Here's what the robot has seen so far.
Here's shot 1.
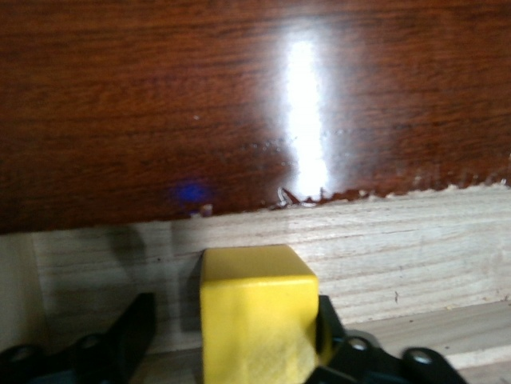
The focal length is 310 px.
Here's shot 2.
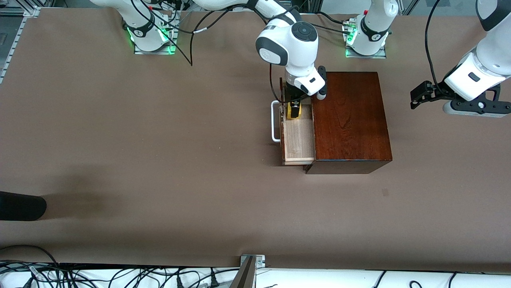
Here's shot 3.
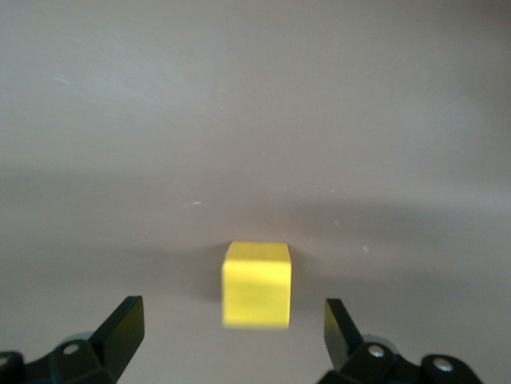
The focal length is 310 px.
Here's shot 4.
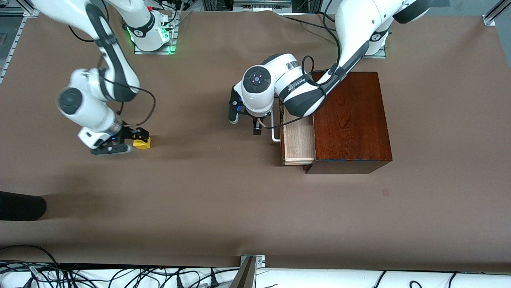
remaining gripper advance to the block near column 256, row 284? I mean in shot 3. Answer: About 5.8 cm.
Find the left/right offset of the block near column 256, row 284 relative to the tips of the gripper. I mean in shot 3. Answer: Right: 1.1 cm.
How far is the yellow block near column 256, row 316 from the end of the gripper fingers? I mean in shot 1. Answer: About 3.9 cm.
